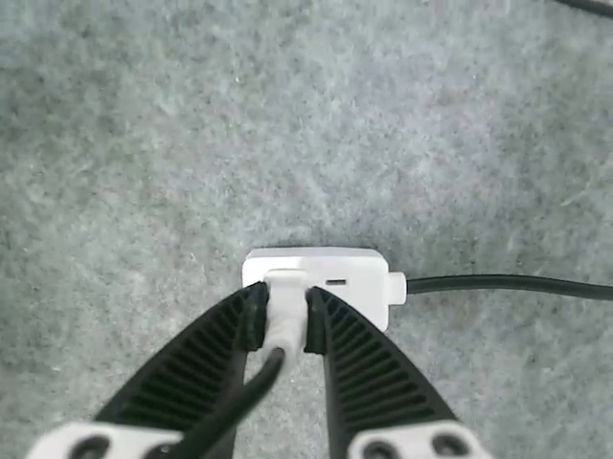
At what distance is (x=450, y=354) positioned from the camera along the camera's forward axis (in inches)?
6.76

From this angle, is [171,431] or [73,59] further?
[73,59]

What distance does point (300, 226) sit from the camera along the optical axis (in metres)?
0.16

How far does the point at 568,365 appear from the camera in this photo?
0.17 metres

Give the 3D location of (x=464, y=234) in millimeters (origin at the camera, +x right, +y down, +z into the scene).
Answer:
(56, 2, 162)

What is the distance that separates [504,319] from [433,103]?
0.288ft

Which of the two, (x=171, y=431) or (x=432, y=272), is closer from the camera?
(x=171, y=431)

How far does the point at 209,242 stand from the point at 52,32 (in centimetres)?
8.6

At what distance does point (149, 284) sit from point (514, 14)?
0.16 m

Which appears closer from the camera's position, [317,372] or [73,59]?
[73,59]

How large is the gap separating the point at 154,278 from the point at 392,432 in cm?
11.2

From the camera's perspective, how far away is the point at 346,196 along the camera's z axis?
157mm

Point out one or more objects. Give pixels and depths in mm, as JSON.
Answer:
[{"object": "white outlet socket", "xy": [331, 269], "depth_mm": 139}, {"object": "grey carpet", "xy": [145, 144], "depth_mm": 150}, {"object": "white plug", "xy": [284, 305], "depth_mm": 121}]

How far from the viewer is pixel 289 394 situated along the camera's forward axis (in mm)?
173

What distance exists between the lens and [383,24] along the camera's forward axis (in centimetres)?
14.6

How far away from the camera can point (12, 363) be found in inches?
6.48

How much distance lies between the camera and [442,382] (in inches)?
6.85

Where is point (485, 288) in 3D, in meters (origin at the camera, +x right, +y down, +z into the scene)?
(0.065, 0.022, 0.166)
